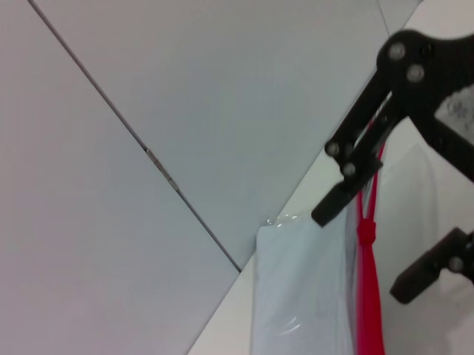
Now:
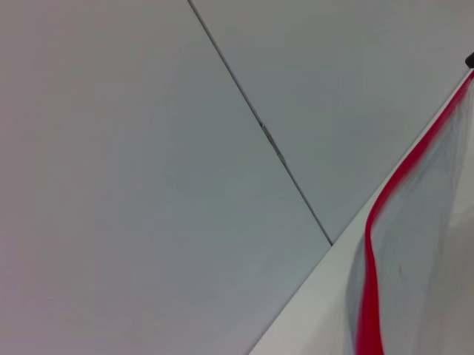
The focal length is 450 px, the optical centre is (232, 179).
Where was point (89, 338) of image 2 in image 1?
out of view
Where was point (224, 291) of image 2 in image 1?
[114, 345]
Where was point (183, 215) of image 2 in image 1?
[51, 267]
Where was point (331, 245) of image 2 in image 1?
[239, 272]
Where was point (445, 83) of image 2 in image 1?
[348, 89]
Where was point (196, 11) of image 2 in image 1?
[48, 22]
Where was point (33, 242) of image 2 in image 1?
out of view
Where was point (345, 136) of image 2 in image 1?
[246, 153]
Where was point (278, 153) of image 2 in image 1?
[169, 179]
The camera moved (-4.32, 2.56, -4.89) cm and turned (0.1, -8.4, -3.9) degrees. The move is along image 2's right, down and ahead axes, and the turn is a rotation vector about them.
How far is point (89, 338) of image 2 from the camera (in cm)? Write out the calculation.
Match in image 1: out of view, so can't triangulate
Depth by eye ≈ 36.2 cm
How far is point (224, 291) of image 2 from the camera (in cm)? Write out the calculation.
Match in image 1: (114, 345)
Lens distortion: small
With the camera's turn undone = (114, 345) rotated by (-0.1, 8.4, 3.9) degrees = (172, 335)
Disparity in x = 172 - 224 = -52 px
Pixels from centre = 172 - 232 = -60 px
Depth = (focal length * move right - pixels from centre * move ahead) / disparity = (450 * (-4.32) - (-60) * (-4.89)) / (-52) = (-1944 - 293.4) / (-52) = -2237.4 / (-52) = 43.0 cm
